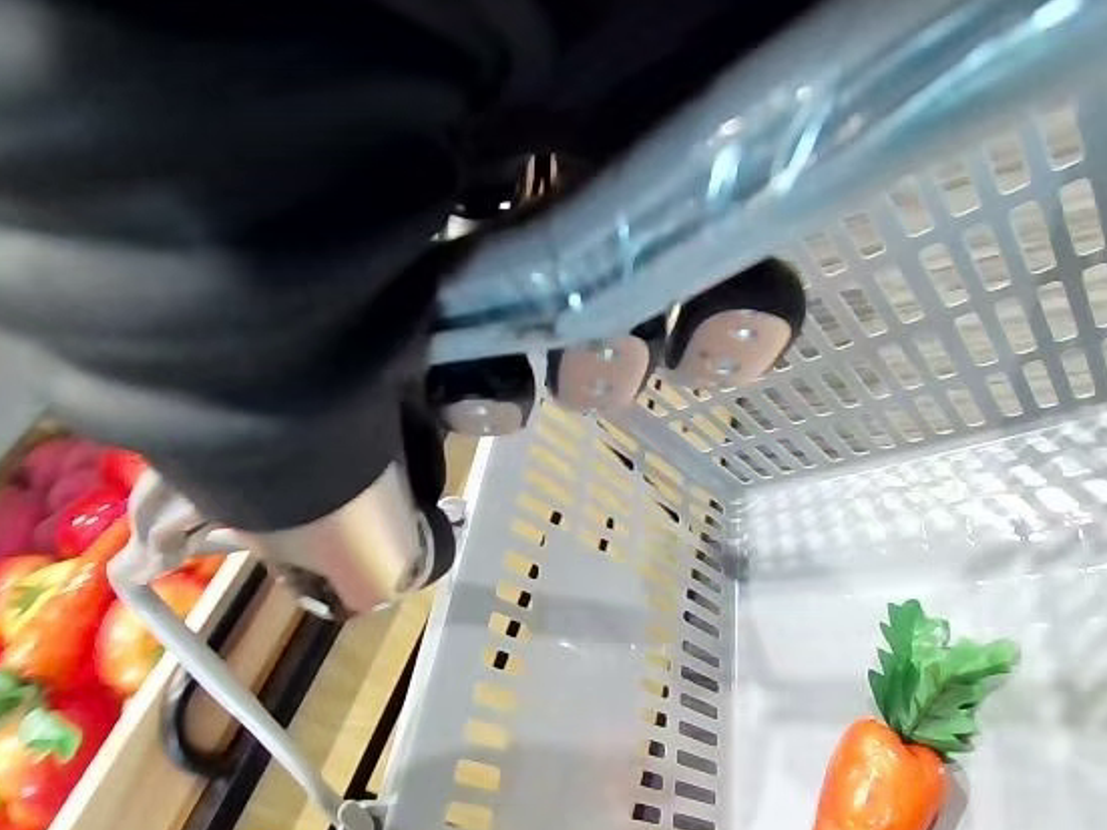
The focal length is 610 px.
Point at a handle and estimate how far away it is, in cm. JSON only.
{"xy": [862, 109], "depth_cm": 4.9}
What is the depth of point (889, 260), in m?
0.224
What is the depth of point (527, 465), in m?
0.272
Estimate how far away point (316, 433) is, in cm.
6.6
